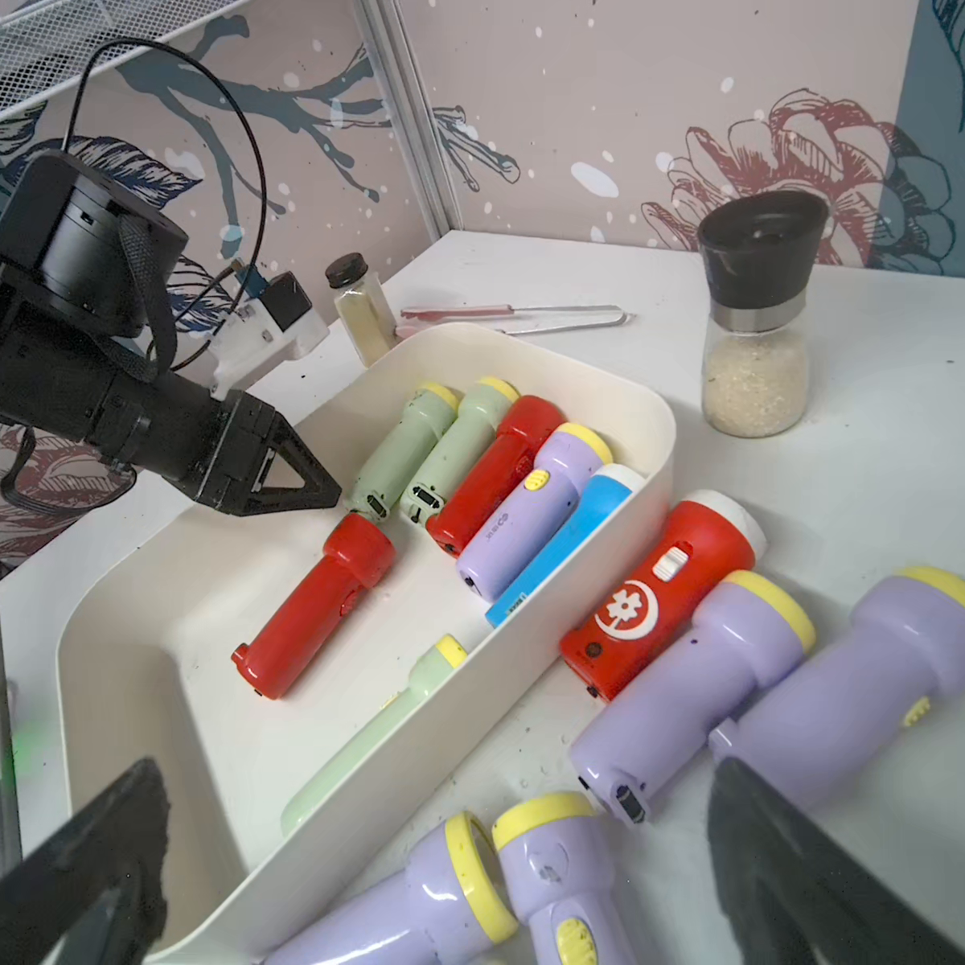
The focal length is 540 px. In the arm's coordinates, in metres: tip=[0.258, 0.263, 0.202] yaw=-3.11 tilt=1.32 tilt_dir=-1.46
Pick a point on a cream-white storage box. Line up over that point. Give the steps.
Cream-white storage box: at (657, 417)
Spot straight below the gripper: below the picture
Gap right in the picture ≈ 0.093 m
Gap up in the picture ≈ 0.215 m
Picture right, in the arm's axes = (cos(yaw), sin(yaw)) = (cos(-3.11), sin(-3.11)) = (-1.000, -0.032)
Picture up, in the arm's axes = (-sin(yaw), cos(yaw)) = (0.032, -1.000)
Move = gap right × picture right + gap up × picture up = 0.093 × (-1.000, -0.032) + 0.215 × (0.032, -1.000) = (-0.086, -0.218) m
Goal = tip + move = (0.258, 0.263) + (-0.086, -0.218) = (0.172, 0.045) m
Distance to move = √((-0.086)² + (-0.218)²) = 0.234 m
Lined up already (within 0.02 m)? 0.234 ≥ 0.02, so no
